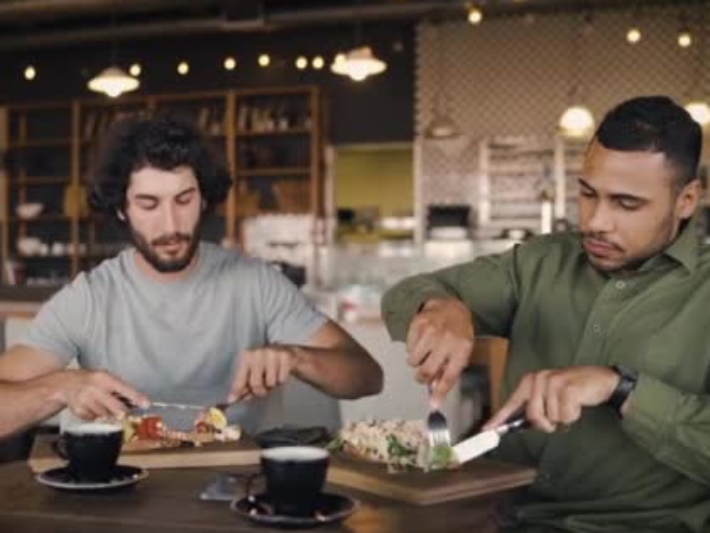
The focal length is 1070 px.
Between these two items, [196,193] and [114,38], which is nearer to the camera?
[196,193]

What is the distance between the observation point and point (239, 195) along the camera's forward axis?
11021 millimetres

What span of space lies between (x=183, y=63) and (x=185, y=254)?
364 inches

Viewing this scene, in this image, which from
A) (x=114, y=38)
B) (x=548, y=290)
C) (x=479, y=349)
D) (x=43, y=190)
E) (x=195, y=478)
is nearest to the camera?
(x=195, y=478)

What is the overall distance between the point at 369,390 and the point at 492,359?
2.59 metres

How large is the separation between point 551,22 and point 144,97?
4.33 meters

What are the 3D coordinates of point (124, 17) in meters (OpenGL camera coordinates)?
(-2.39, 2.58, -11.07)

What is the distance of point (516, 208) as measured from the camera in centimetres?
1045

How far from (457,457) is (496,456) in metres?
0.49

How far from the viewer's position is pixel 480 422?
219 inches

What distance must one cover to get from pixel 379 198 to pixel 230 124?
2.00 meters

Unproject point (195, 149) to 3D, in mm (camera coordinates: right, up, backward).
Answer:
(-396, 289, -2651)

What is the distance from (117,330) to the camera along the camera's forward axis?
2515 millimetres

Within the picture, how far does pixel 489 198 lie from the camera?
10505mm

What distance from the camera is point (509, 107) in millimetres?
10515

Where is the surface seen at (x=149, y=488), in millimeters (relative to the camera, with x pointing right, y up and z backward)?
(-325, -351, -1685)

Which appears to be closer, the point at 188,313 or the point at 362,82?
the point at 188,313

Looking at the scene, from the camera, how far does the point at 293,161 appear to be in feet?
36.0

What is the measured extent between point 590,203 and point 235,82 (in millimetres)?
9595

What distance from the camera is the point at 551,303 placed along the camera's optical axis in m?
2.26

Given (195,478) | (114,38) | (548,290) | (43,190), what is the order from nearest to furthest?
(195,478), (548,290), (114,38), (43,190)

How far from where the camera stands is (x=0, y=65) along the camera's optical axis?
12.3 metres

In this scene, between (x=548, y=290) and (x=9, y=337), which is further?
(x=9, y=337)
